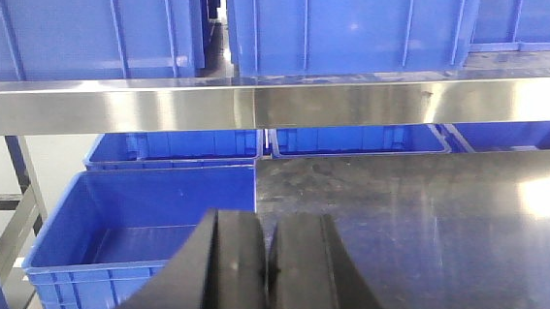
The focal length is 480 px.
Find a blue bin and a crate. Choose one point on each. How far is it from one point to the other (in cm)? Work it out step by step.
Blue bin: at (150, 150), depth ≈ 143.4 cm
Crate: at (318, 6), depth ≈ 61.3 cm
Offset across the image ≈ 43.9 cm
Depth offset = 143.4 − 61.3 = 82.1 cm
Distance = √(offset across the image² + depth offset²) = √(43.9² + 82.1²) = 93.1 cm
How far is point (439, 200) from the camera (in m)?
0.548
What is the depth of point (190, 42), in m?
0.621
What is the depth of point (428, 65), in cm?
65.2
